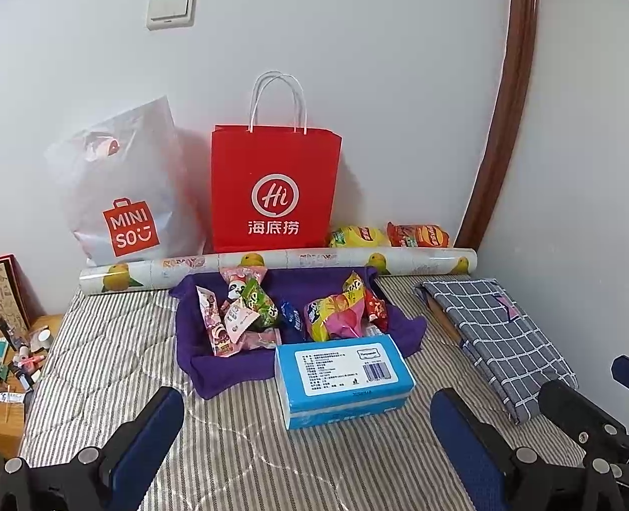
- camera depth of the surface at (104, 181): 406 millimetres.
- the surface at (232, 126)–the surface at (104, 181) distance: 252 millimetres.
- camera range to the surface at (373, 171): 699 millimetres.
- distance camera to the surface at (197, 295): 458 millimetres.
